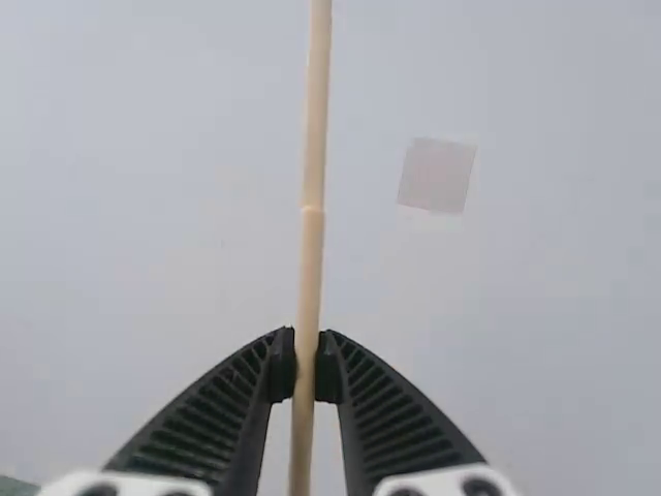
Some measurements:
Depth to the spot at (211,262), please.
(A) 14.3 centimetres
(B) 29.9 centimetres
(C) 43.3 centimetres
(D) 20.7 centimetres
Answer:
(C)
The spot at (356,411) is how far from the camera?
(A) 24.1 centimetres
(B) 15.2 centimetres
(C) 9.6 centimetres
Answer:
(C)
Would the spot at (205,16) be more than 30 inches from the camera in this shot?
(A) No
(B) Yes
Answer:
(A)
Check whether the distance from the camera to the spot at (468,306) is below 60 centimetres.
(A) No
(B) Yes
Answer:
(B)
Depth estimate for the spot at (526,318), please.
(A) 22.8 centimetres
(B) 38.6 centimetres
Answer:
(B)
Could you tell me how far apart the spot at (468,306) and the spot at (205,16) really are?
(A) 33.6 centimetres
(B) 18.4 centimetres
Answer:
(A)
